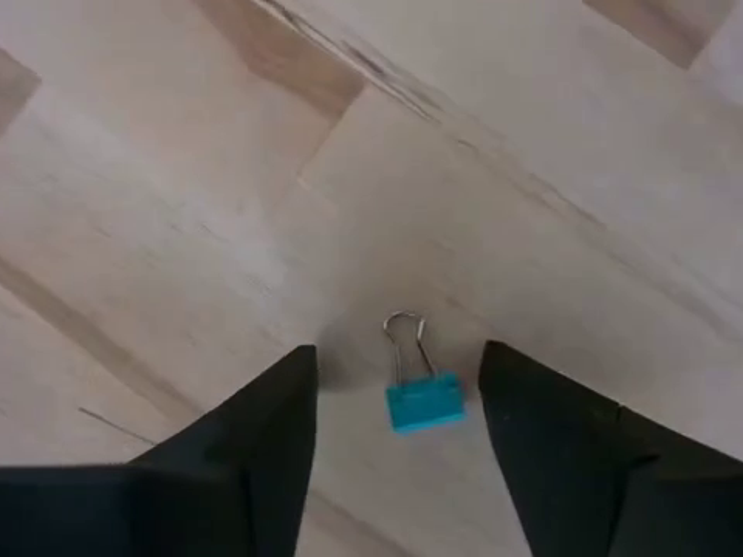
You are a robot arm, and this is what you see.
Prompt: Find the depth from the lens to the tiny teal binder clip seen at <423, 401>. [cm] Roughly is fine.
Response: About 10 centimetres

